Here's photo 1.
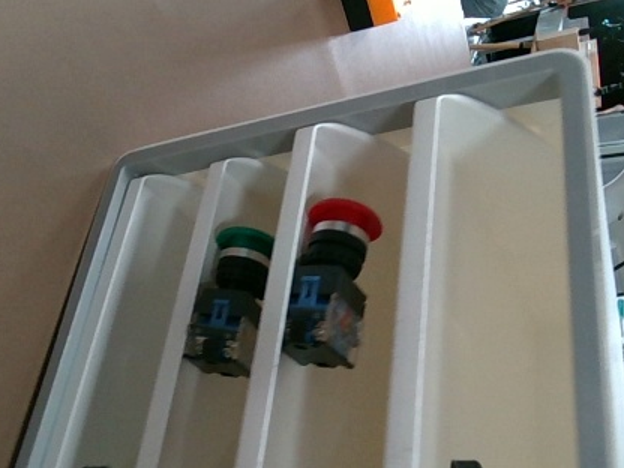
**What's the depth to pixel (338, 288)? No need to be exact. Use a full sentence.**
The estimated depth of pixel (338, 288) from the camera is 260 mm.

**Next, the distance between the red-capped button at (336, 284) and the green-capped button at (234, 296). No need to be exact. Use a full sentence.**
Going straight from the red-capped button at (336, 284) to the green-capped button at (234, 296) covers 65 mm.

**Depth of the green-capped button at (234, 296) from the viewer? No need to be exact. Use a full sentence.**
The camera sees the green-capped button at (234, 296) at a depth of 300 mm.

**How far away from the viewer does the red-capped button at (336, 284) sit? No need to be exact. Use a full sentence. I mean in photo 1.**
From the lens, the red-capped button at (336, 284) is about 260 mm away.

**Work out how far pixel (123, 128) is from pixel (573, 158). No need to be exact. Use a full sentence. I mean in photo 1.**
The estimated distance from pixel (573, 158) to pixel (123, 128) is 286 mm.

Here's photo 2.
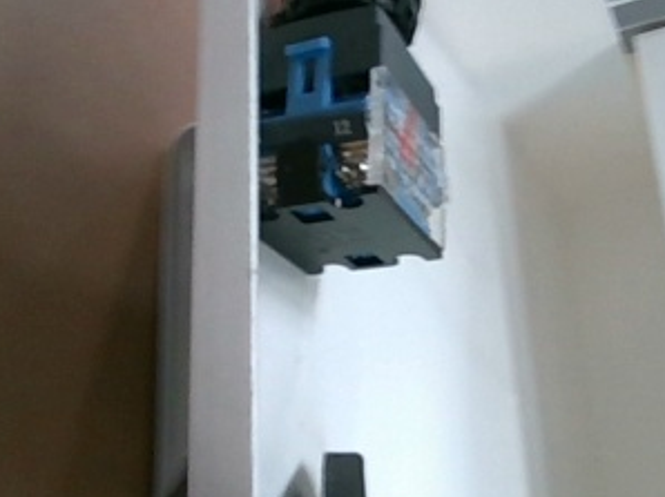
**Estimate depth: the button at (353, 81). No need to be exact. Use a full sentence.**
Seen from the camera, the button at (353, 81) lies at a depth of 159 mm.

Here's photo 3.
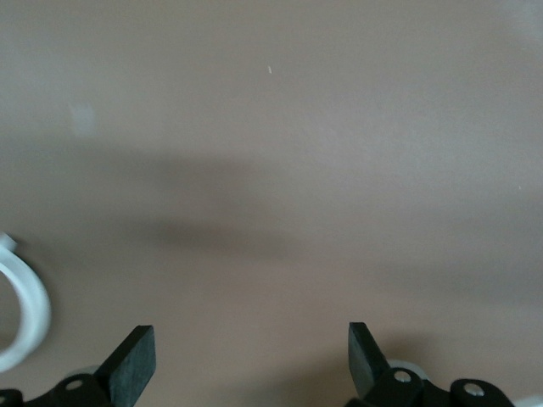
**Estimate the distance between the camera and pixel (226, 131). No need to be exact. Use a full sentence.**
The camera sees pixel (226, 131) at a depth of 370 mm.

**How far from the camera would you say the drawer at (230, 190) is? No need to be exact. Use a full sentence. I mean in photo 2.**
Relative to the camera, the drawer at (230, 190) sits at a depth of 142 mm.

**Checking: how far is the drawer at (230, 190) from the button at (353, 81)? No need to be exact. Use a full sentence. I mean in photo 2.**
The drawer at (230, 190) and the button at (353, 81) are 35 mm apart.

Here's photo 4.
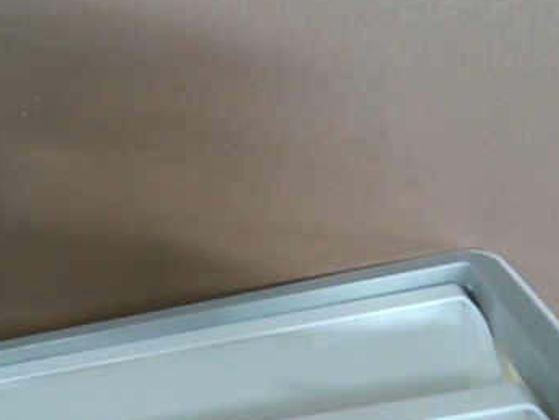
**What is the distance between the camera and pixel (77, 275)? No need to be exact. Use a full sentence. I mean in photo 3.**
The distance from the camera to pixel (77, 275) is 400 mm.

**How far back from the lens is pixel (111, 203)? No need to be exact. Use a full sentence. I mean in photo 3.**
In camera coordinates, pixel (111, 203) has a depth of 384 mm.

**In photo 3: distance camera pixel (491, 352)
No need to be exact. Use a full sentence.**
The scene depth at pixel (491, 352) is 422 mm.

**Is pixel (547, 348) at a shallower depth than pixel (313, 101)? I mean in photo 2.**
no

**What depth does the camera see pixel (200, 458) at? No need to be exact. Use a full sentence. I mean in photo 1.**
Pixel (200, 458) has a depth from the camera of 285 mm.

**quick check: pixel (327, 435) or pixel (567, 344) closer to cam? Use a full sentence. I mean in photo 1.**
The nearer to the camera, of pixel (327, 435) and pixel (567, 344), is pixel (567, 344).

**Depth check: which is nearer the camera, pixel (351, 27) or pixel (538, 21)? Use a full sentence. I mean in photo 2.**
Checking pixel (351, 27) against pixel (538, 21), the one with less depth is pixel (351, 27).

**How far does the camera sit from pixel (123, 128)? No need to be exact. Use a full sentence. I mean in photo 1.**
The range from the camera to pixel (123, 128) is 397 mm.

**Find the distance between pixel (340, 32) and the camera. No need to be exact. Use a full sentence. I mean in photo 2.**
Relative to the camera, pixel (340, 32) sits at a depth of 163 mm.

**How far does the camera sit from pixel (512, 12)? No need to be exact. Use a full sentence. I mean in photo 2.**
Along the camera's viewing axis, pixel (512, 12) is 296 mm out.

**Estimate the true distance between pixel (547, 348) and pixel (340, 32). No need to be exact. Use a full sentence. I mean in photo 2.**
The distance separating pixel (547, 348) and pixel (340, 32) is roughly 180 mm.

